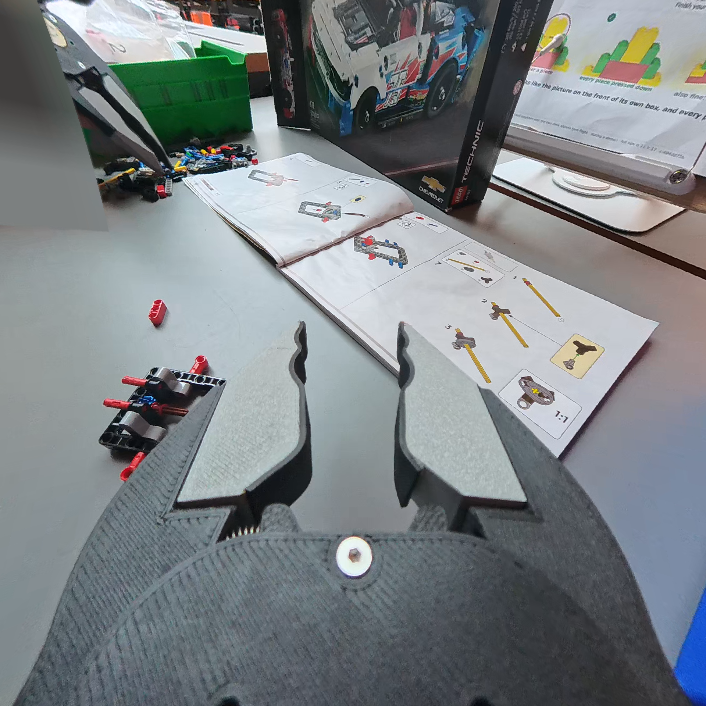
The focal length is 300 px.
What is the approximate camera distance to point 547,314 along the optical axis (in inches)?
9.94

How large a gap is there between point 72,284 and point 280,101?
50.4 centimetres

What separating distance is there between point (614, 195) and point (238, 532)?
22.49 inches

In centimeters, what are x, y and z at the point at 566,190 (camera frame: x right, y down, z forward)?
(29.7, -22.6, 41.2)

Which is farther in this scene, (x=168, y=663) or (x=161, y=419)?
(x=161, y=419)

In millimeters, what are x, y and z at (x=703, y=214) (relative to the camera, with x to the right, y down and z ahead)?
(454, -179, 384)

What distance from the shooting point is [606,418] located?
0.197 meters

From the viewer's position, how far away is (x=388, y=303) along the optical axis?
0.256 meters

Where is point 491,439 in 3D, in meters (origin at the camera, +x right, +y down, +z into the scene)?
(0.035, 0.022, 0.076)

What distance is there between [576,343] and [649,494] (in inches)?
4.30

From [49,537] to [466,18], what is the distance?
48.7 cm

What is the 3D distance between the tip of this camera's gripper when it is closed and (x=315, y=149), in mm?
490

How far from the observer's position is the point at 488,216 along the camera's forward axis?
36.9 centimetres

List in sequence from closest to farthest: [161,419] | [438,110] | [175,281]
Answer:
[161,419] → [175,281] → [438,110]

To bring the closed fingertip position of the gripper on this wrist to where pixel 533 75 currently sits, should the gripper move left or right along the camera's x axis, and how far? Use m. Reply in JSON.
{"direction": "right", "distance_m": 0.206}

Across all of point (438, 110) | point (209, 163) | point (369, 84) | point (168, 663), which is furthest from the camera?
point (209, 163)

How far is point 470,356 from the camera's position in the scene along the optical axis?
223mm

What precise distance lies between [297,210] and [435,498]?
1.217 feet

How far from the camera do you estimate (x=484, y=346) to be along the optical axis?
0.229m

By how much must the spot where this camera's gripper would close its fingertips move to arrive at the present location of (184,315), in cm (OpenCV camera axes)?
(-14.3, -1.8, 9.8)

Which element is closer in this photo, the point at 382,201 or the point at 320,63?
the point at 382,201

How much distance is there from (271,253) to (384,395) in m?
0.182

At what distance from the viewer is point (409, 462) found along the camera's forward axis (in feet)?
0.232

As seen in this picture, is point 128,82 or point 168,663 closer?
point 168,663

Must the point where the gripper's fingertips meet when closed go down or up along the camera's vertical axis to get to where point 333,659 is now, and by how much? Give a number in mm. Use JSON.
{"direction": "down", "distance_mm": 55}

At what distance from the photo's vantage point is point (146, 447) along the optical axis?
0.173 metres

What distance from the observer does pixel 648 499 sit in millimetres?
166
